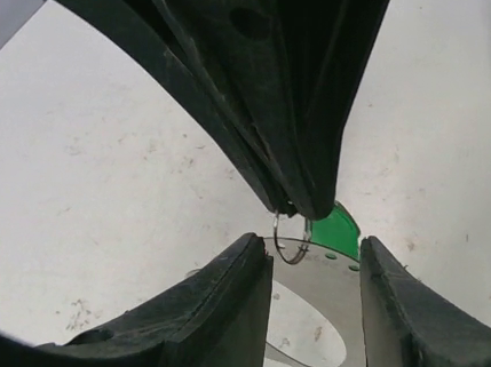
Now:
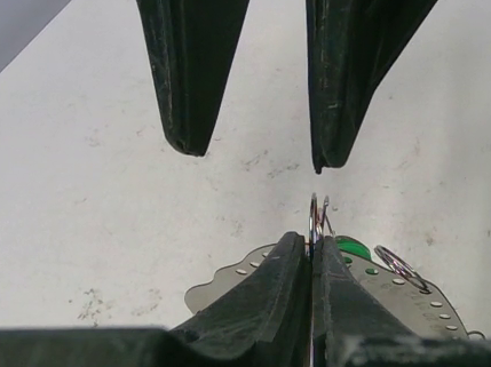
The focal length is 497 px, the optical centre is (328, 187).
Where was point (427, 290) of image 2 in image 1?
hidden
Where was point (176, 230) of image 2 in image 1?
[162, 239]
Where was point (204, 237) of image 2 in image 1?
[190, 245]
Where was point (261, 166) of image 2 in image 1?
hidden
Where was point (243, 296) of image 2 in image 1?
on the gripper
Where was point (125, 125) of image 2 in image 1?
[106, 133]
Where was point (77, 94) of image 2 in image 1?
[54, 101]
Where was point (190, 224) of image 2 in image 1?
[176, 233]
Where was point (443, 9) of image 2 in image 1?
[419, 17]
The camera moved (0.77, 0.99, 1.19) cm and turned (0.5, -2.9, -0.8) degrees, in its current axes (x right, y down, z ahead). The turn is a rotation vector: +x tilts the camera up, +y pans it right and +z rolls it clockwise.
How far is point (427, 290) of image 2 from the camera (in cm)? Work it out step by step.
Match in image 1: hidden, so can't triangulate
Depth by eye ≈ 33.7 cm
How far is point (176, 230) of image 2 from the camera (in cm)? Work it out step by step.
Match in image 1: (162, 239)
Lens distortion: small
Corrected for the turn = (162, 239) rotated by (-0.5, 2.9, 0.8) degrees = (189, 240)
Parallax in x = 189 − 176 = 13 px
Pixels from centre = 189 − 328 = -139 px
Depth = (focal length × move right − pixels from centre × move ahead) / parallax = (497 × 0.77 − (-139) × 1.19) / 13 = (382.69 − (-165.41)) / 13 = 548.1 / 13 = 42.2 cm
